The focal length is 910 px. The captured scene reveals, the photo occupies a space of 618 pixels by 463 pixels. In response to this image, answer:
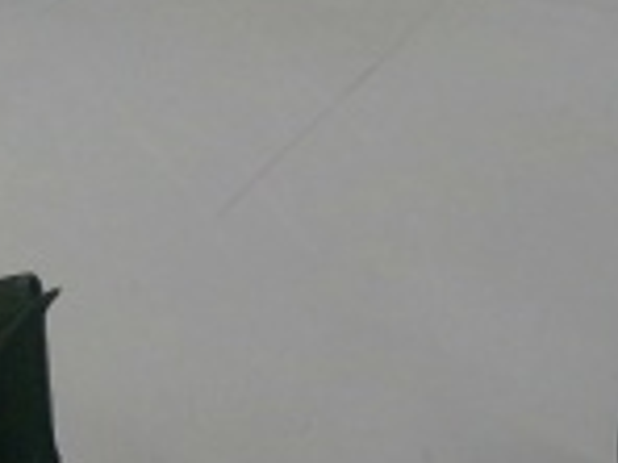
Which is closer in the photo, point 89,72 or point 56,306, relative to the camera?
point 56,306

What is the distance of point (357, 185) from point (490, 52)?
3.16 inches

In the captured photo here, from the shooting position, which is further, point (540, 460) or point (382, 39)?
point (382, 39)

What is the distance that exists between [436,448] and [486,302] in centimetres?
4.4

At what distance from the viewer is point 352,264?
8.84 inches

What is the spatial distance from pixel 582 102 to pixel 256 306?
123 mm

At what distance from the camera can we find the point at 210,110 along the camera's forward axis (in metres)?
0.280

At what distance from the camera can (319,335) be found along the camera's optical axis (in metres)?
0.207

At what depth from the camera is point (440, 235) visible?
0.231m

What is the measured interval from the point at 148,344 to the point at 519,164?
0.113m

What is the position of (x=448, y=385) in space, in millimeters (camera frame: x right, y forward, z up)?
(30, 195, -33)

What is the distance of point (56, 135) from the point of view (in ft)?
0.896

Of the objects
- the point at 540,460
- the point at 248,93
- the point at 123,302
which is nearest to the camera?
the point at 540,460

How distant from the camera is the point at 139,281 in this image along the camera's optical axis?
223 millimetres

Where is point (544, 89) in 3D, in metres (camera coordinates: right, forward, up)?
(0.070, 0.280, 0.042)

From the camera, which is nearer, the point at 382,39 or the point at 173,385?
the point at 173,385

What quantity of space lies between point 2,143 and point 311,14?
0.379 feet

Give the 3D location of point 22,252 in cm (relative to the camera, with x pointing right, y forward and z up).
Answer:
(-7.5, 23.3, -0.6)

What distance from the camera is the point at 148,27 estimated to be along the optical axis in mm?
320

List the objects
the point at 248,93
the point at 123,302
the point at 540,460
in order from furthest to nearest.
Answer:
the point at 248,93
the point at 123,302
the point at 540,460

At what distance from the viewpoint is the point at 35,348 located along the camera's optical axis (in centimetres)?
8.9

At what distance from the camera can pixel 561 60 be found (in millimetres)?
292

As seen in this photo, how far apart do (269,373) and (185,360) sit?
0.77 inches
